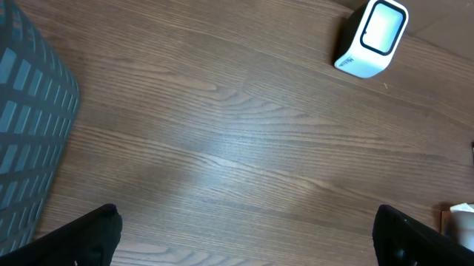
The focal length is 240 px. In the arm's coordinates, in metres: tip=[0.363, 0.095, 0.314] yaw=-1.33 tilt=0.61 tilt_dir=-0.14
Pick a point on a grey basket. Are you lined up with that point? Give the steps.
Grey basket: at (38, 83)
Spot straight below the gripper: (188, 172)
Error right in the picture ≈ -0.151 m
Error up in the picture ≈ 0.092 m
Picture right, in the arm's axes = (cos(yaw), sin(yaw)) = (cos(-1.33), sin(-1.33)) = (0.238, -0.971)
Picture up, in the arm's axes = (-sin(yaw), cos(yaw)) = (0.971, 0.238)
Move = error right · picture right + error up · picture up = -0.151 · (0.238, -0.971) + 0.092 · (0.971, 0.238) = (0.053, 0.169) m
Goal = tip + move = (0.363, 0.095) + (0.053, 0.169) = (0.416, 0.264) m
Length of the move = √(0.053² + 0.169²) = 0.177 m
Lined up (within 0.02 m)? 0.177 ≥ 0.02, so no
